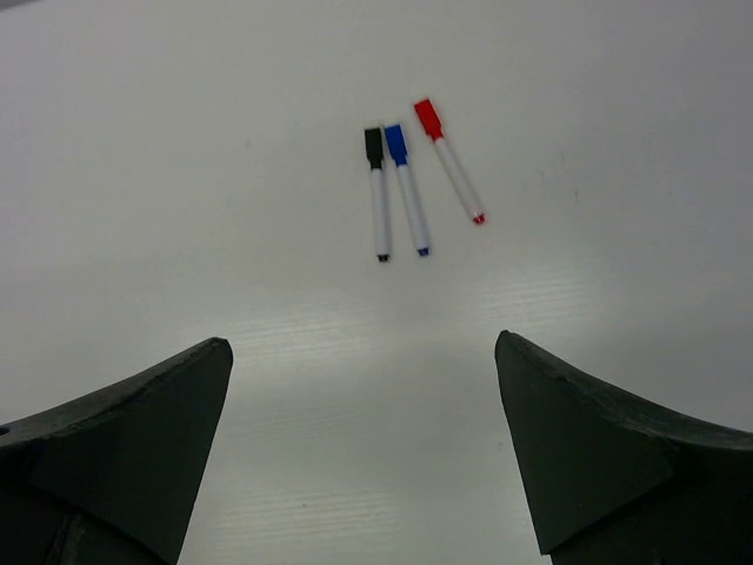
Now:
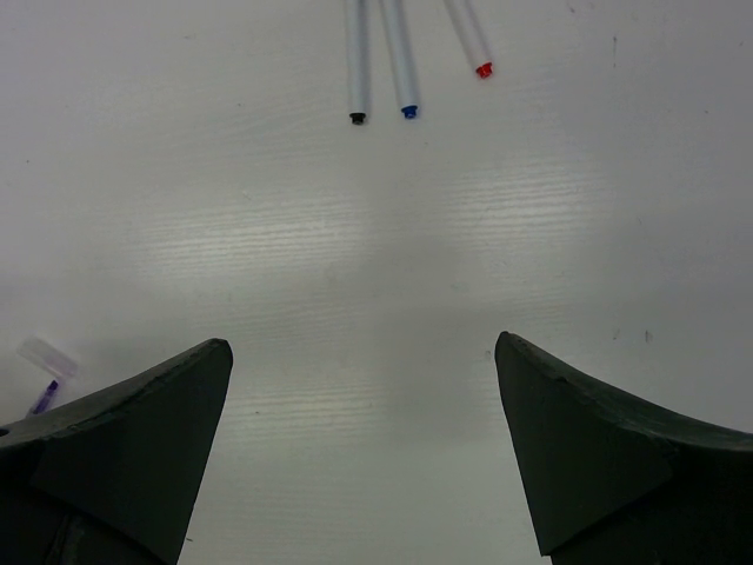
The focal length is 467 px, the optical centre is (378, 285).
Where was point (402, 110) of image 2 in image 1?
[418, 250]
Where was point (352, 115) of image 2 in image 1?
[379, 256]
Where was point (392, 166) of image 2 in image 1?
[411, 293]
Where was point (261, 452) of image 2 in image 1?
[307, 543]
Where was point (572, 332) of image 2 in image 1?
hidden
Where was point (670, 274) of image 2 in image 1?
[645, 373]
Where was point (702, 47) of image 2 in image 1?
[643, 197]
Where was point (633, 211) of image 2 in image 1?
[607, 322]
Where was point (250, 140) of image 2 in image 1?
[298, 277]
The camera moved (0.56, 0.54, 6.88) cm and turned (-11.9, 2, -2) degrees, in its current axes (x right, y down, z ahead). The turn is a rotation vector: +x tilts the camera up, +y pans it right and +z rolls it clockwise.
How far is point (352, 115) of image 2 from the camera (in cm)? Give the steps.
Same point in image 1: (379, 256)
Lens distortion: small
Corrected for the turn = (379, 256) rotated by (11.9, -2, 2) degrees = (365, 156)
Shift in y = 156 - 115 = 41 px
Pixels from centre = 156 - 285 = -129 px
Depth = (focal length * move down - pixels from centre * move ahead) / shift = (467 * 0.54 - (-129) * 6.88) / 41 = (252.18 - (-887.52)) / 41 = 1139.7 / 41 = 27.8 cm
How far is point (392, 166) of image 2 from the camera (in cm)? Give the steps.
Same point in image 1: (411, 293)
Lens distortion: small
Corrected for the turn = (411, 293) rotated by (11.9, -2, 2) degrees = (396, 196)
Shift in y = 196 - 166 = 30 px
Pixels from centre = 196 - 285 = -89 px
Depth = (focal length * move down - pixels from centre * move ahead) / shift = (467 * 0.54 - (-89) * 6.88) / 30 = (252.18 - (-612.32)) / 30 = 864.5 / 30 = 28.8 cm
